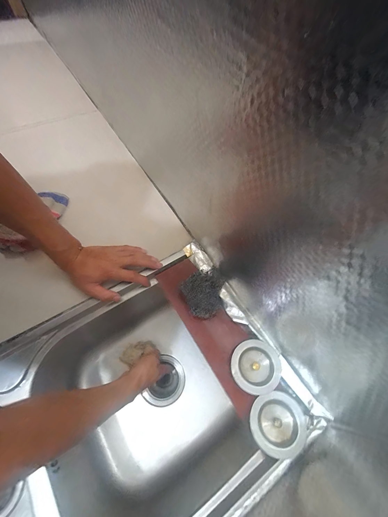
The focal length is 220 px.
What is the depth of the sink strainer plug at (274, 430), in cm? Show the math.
Opposite edges: (277, 390), (277, 460)
Physical size ~ 11.3 cm
Size in the image = 460 - 390 = 70 px
Depth = focal length * physical size / size in the image = 220 * 11.3 / 70 = 35.5 cm
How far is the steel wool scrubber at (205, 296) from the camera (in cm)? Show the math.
Opposite edges: (202, 271), (202, 319)
Physical size ~ 9.6 cm
Size in the image = 319 - 271 = 48 px
Depth = focal length * physical size / size in the image = 220 * 9.6 / 48 = 44.0 cm
